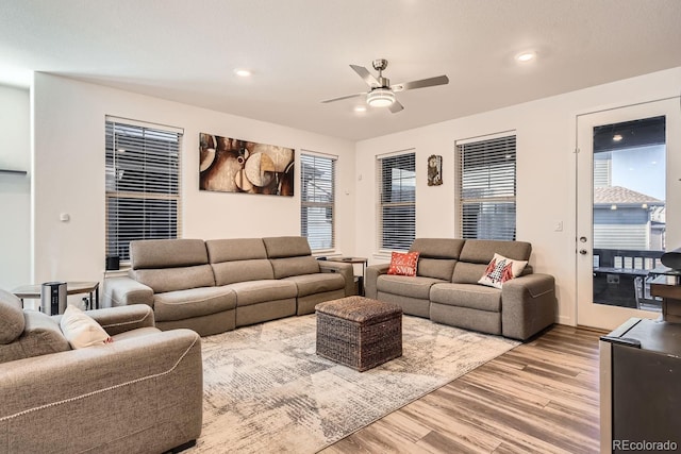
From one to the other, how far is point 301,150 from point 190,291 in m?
2.96

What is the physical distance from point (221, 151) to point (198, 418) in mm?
3685

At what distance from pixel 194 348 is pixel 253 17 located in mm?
2278

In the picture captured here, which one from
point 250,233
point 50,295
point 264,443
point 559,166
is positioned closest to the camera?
point 264,443

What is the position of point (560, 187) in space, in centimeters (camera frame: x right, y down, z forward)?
(262, -47, 412)

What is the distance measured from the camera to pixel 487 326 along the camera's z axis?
3.66m

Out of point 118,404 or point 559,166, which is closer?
point 118,404

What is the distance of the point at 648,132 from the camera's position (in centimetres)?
358

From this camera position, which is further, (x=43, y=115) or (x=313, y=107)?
(x=313, y=107)

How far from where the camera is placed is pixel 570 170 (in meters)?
4.03

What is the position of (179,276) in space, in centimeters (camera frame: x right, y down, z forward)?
(-183, 57, 391)

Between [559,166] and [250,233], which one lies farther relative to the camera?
[250,233]

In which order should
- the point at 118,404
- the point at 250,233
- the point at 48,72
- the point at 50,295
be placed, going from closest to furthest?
1. the point at 118,404
2. the point at 50,295
3. the point at 48,72
4. the point at 250,233

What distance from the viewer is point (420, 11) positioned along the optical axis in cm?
242

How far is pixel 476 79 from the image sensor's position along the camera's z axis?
11.8 ft

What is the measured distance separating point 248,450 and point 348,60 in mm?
3076

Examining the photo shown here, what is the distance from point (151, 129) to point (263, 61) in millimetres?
1953

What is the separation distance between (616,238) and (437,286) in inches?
77.4

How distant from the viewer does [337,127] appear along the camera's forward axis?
5492mm

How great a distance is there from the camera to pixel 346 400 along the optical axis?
233 centimetres

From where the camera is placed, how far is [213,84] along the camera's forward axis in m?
3.77

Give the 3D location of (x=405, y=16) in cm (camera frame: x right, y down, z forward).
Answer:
(47, -152, 249)

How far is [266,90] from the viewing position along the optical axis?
3953 millimetres
